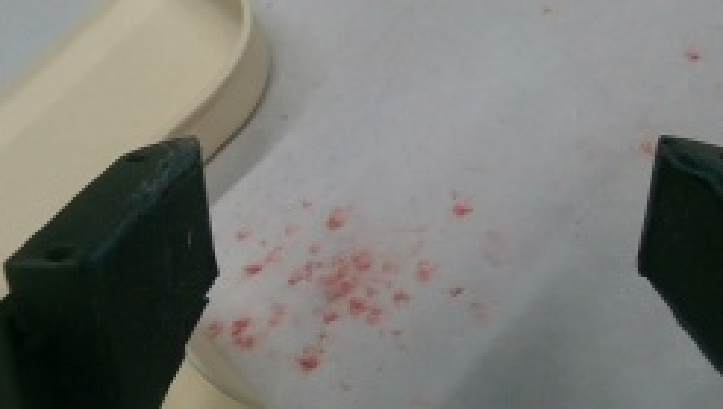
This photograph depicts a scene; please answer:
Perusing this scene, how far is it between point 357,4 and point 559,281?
112 millimetres

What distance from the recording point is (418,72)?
0.593 ft

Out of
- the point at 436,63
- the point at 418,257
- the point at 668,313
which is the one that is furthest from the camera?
the point at 436,63

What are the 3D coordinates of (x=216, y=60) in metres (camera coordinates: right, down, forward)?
(-0.046, -0.046, 0.209)

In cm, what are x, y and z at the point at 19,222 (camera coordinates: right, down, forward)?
(-10.6, 0.6, 20.3)

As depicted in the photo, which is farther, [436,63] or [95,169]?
[95,169]

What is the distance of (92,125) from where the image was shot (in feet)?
0.702

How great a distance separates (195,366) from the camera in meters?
0.151

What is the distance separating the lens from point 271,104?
193 mm

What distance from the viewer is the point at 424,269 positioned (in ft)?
0.493

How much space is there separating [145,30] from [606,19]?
6.06 inches

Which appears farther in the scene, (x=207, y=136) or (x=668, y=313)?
(x=207, y=136)

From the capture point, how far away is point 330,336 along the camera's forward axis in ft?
0.492

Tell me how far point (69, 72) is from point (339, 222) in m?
0.129

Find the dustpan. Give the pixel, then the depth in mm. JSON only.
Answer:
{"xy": [51, 148], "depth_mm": 215}

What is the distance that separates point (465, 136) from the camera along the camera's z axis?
0.541 ft

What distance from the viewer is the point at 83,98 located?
0.222m
